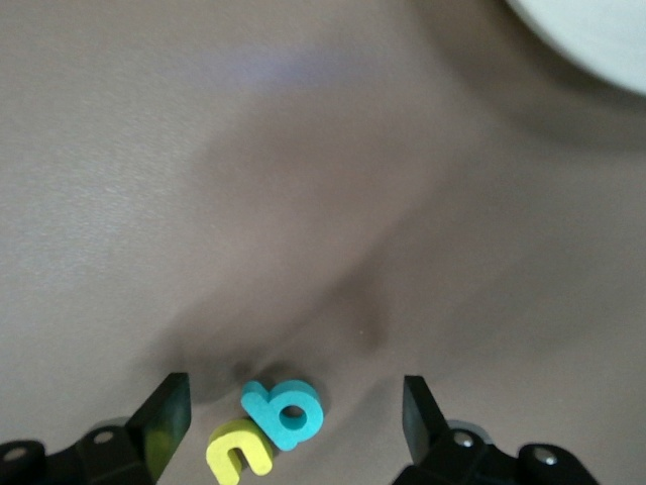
In camera coordinates, point (338, 37) has a depth of 13 cm.
Going straight from point (83, 229) to the beige plate at (596, 29) covers 19 cm.
The distance from point (623, 235) to point (338, 37) is 14 cm.
